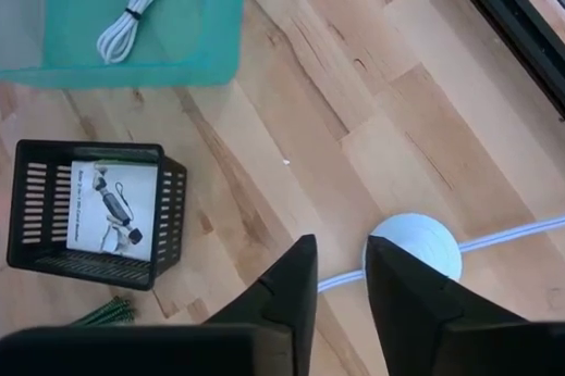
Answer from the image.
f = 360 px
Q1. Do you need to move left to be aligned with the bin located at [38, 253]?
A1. Yes.

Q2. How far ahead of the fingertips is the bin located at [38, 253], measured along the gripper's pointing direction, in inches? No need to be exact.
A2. I'd say 7 in.

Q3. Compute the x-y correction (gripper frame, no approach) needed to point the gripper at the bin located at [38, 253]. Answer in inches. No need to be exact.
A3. It's 10 in to the left and 4 in down in the gripper's frame.

